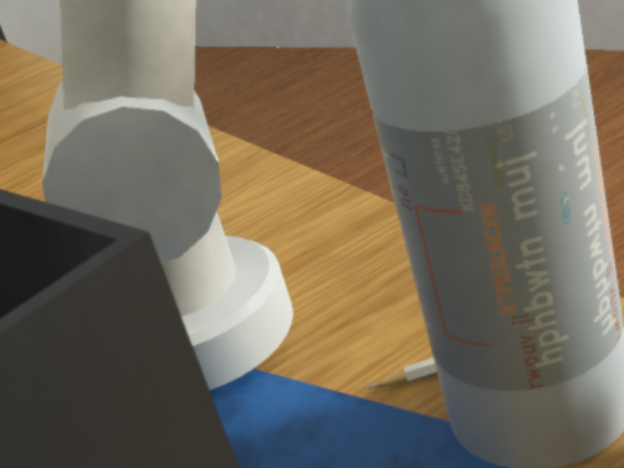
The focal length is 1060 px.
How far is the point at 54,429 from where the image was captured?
0.284 metres

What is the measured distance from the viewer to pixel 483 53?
0.333 meters

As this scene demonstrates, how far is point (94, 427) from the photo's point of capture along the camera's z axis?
0.963ft

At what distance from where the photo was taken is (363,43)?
1.162ft

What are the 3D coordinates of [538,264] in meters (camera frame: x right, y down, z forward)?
(0.079, 0.011, 0.372)

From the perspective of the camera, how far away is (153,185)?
1.537 ft

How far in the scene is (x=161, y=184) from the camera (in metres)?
0.469

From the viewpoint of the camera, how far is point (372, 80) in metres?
0.361

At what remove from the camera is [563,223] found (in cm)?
36.8

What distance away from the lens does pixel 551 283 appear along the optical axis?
37.6cm
